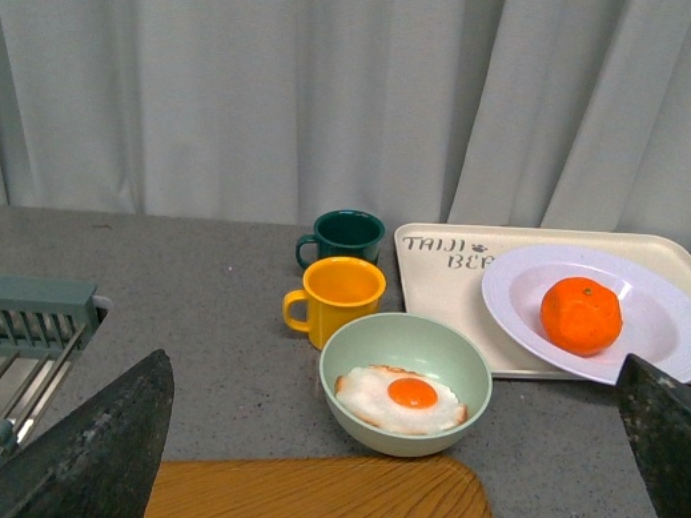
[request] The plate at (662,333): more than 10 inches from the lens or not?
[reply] yep
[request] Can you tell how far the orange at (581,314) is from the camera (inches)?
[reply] ~19.4 inches
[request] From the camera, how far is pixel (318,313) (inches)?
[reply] ~19.1 inches
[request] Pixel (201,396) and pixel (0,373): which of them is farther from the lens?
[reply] pixel (0,373)
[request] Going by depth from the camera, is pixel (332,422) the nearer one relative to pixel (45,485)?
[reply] nope
